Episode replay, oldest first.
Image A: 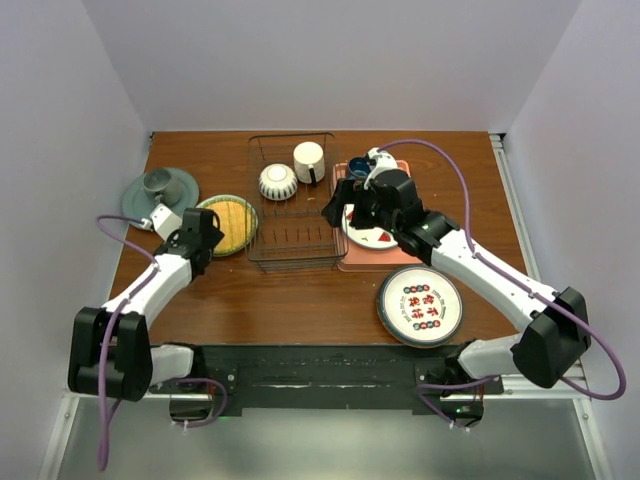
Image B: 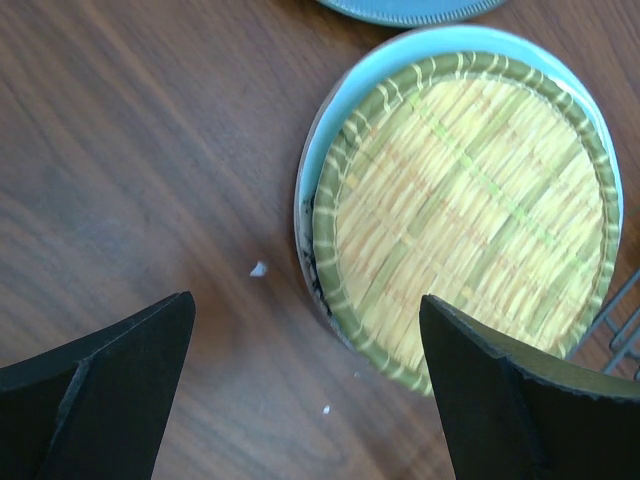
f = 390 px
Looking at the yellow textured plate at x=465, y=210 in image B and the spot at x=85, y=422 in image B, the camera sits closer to the spot at x=85, y=422 in image B.
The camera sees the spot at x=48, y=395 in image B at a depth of 2.8 in.
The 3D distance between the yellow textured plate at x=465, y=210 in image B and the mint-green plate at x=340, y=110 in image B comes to 3.4 in.
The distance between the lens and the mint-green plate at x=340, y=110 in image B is 7.3 in.
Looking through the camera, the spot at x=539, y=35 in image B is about 9.4 in away.
